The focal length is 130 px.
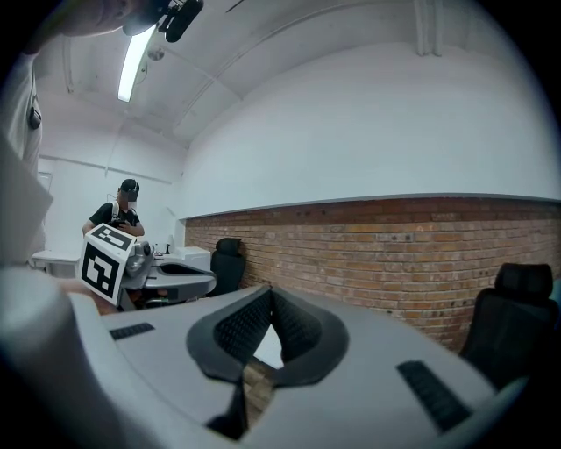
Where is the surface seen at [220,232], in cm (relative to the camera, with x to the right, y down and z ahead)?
(-67.5, 11.1, 143.4)

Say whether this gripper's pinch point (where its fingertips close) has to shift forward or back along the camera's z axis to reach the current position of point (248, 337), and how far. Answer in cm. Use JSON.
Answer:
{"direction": "back", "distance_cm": 3.3}

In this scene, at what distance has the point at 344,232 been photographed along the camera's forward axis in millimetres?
783

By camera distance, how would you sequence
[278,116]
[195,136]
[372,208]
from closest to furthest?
[372,208]
[278,116]
[195,136]

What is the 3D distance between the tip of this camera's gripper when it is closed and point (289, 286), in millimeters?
937

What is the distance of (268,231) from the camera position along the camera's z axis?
1090 mm

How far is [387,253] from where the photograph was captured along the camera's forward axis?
63.8 centimetres

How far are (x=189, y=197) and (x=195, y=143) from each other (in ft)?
3.508

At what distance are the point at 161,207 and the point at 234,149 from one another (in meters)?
1.656

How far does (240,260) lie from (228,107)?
6.690 ft

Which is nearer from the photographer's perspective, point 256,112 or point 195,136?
point 256,112

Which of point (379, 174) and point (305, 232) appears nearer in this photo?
point (379, 174)

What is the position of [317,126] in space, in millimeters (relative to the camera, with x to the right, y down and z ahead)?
(266, -673, 787)

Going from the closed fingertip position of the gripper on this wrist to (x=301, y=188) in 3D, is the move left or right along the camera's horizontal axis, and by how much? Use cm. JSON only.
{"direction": "right", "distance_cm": 14.3}

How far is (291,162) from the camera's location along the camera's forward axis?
86.9 centimetres

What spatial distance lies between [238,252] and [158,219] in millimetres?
1678

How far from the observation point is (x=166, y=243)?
178.2cm

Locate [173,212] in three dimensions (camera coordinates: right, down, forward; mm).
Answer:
(-1828, -179, 1913)

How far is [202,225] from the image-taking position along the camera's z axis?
1688 mm

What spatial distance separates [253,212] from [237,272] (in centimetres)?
53.9

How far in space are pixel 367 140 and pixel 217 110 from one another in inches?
79.82

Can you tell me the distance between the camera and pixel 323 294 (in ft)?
2.631

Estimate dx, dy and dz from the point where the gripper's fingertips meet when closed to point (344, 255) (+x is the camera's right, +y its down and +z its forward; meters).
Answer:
(0.410, 0.151, 0.664)

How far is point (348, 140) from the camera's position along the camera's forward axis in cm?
67.8

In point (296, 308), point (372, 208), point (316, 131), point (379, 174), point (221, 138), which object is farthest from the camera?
point (221, 138)

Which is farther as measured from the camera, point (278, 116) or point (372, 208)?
point (278, 116)

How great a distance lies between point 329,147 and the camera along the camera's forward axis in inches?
29.13
